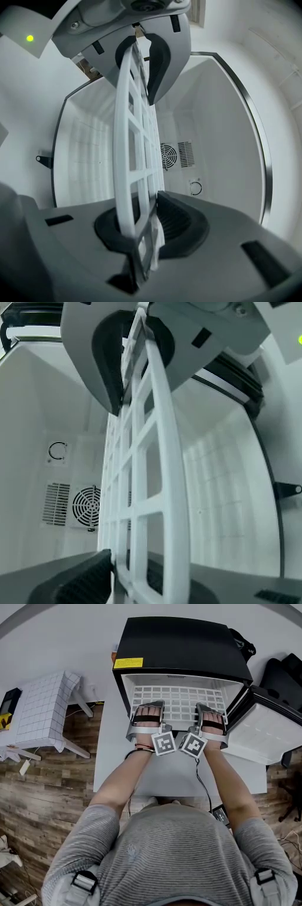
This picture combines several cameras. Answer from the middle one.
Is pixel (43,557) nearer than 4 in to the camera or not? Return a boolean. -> false
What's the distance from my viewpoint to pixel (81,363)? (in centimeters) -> about 8 cm
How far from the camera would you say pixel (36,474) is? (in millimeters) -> about 248 mm
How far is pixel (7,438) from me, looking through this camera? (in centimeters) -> about 16 cm
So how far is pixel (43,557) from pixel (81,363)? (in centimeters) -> about 31 cm
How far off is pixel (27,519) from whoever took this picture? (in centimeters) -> about 20 cm
